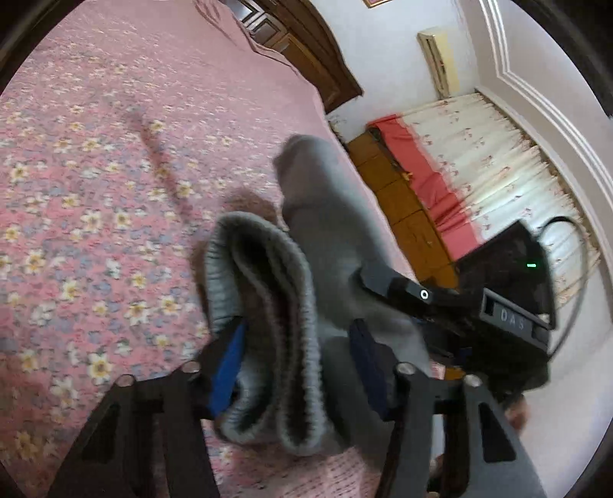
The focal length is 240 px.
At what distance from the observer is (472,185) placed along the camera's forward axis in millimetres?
1697

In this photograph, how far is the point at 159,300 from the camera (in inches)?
4.81

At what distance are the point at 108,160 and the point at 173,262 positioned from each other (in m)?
0.10

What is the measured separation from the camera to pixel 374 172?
2.04 meters

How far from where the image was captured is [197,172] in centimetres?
19.8

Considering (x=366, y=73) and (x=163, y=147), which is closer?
(x=163, y=147)

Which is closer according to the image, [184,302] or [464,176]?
[184,302]

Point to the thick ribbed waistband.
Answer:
(267, 307)

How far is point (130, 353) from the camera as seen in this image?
9.3cm

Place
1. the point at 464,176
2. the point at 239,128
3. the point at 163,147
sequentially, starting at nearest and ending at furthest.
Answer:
1. the point at 163,147
2. the point at 239,128
3. the point at 464,176

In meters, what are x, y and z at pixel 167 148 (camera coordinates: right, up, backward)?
(-0.121, 0.107, -0.177)

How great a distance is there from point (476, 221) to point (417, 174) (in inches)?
29.86

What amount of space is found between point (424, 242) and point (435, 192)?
0.64 metres

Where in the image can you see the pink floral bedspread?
(96, 172)

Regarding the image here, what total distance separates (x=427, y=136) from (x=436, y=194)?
73.2 cm

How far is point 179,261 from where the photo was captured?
14.6 cm

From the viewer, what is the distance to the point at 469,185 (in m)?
1.72

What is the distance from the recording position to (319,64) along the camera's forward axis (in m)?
1.39

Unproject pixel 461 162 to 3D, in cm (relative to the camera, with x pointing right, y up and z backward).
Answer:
(168.2, 100.3, -177.6)
